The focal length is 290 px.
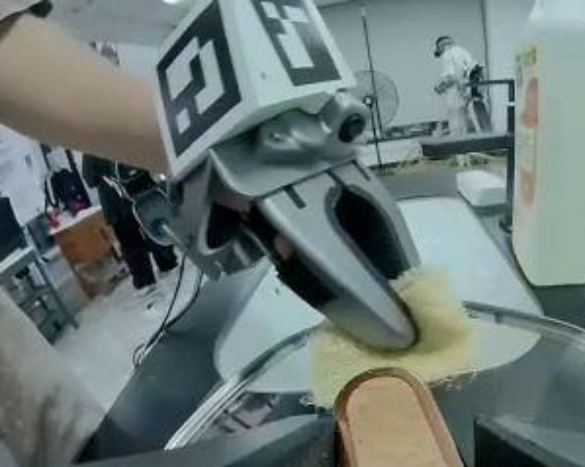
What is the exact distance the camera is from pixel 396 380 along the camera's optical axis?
0.310ft

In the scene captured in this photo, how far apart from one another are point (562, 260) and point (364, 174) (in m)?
0.183

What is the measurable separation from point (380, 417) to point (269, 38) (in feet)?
0.518

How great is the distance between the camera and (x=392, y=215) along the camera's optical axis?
0.585 feet

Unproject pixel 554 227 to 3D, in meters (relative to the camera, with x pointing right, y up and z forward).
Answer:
(0.199, 0.012, 0.169)

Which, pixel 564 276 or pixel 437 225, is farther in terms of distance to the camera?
pixel 437 225

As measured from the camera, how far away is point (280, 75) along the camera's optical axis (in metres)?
0.121

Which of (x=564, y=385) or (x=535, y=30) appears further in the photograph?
(x=535, y=30)

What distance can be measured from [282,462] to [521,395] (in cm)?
15.7

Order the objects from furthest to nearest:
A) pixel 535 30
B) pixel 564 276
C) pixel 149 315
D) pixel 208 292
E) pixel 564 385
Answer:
pixel 149 315, pixel 208 292, pixel 564 276, pixel 535 30, pixel 564 385

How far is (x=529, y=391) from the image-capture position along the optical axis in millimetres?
123

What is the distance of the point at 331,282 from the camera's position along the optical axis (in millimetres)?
132

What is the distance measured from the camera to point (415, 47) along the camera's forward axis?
3.824 m

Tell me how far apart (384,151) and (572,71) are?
4619 millimetres

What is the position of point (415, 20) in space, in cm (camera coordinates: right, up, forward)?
(150.4, 318.8, 367.3)

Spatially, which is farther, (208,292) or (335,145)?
(208,292)

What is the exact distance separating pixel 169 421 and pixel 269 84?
242mm

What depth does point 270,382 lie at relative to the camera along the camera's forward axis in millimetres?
210

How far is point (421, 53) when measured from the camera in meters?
3.820

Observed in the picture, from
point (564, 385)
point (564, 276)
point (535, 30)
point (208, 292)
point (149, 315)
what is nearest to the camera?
point (564, 385)

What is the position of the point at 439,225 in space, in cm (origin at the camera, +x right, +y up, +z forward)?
(21.6, 1.7, 40.7)

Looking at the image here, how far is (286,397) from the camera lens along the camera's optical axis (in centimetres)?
19.4
